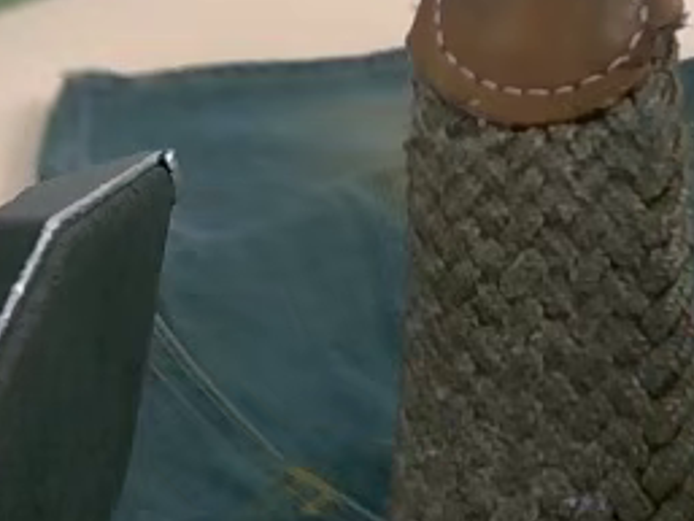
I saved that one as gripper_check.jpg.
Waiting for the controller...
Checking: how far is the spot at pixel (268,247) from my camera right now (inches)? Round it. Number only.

14

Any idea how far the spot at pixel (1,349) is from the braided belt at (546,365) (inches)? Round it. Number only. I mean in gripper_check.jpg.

2

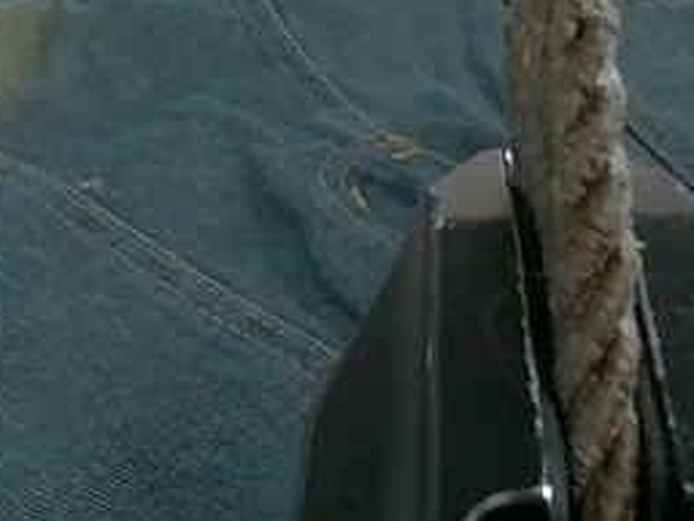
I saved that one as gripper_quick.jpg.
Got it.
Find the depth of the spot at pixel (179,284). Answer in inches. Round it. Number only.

10

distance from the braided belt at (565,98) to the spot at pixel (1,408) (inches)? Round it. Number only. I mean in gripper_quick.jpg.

7

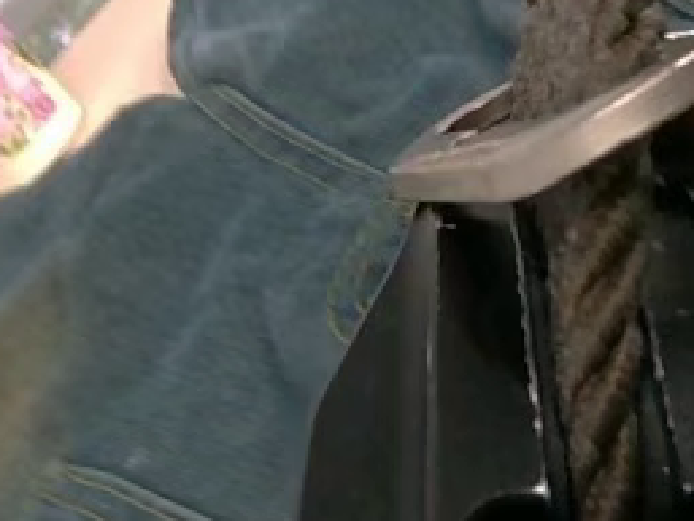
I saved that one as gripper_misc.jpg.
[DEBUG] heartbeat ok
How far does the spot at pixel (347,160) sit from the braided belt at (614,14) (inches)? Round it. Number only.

7

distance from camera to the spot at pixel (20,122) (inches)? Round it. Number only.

17

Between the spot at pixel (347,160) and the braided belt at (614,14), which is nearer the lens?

braided belt at (614,14)

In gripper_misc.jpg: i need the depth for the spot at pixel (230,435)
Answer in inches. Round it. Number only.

9

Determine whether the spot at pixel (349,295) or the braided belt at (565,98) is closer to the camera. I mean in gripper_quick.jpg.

braided belt at (565,98)

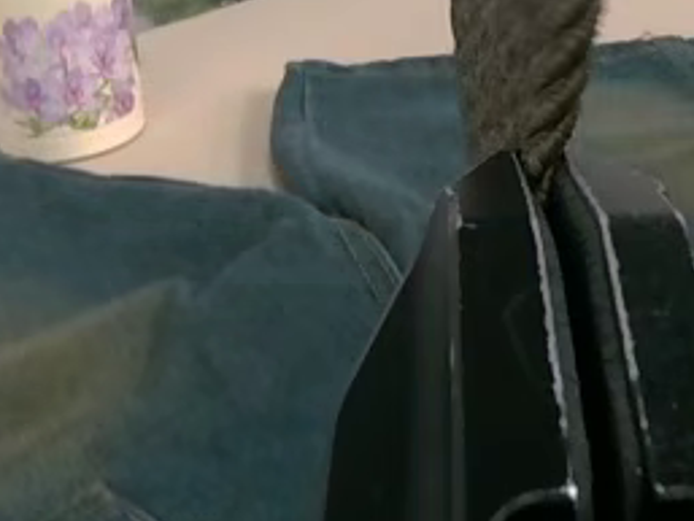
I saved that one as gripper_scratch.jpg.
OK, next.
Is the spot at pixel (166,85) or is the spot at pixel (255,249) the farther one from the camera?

spot at pixel (166,85)

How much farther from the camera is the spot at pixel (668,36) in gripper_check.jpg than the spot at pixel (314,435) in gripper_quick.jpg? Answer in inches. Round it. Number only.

2

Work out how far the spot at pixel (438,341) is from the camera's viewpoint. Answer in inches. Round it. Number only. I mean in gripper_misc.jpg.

3

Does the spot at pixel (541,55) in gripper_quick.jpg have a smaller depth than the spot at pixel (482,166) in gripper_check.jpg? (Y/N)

Y

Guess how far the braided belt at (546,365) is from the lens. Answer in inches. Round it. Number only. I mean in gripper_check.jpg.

4

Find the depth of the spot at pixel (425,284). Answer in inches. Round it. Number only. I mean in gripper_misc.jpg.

3

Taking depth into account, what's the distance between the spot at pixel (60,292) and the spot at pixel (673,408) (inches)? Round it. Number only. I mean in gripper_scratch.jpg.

12

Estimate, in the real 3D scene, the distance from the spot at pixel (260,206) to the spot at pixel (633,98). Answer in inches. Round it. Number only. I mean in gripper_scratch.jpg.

8

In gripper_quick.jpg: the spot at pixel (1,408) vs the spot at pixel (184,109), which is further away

spot at pixel (184,109)

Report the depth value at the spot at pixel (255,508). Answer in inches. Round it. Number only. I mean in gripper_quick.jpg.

8

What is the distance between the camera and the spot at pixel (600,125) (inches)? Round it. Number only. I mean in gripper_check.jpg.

5

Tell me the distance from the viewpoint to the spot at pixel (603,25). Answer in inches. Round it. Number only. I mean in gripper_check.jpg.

5

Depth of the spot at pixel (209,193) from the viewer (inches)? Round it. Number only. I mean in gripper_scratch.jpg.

15

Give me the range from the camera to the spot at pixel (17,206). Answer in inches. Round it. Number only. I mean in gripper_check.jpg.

3

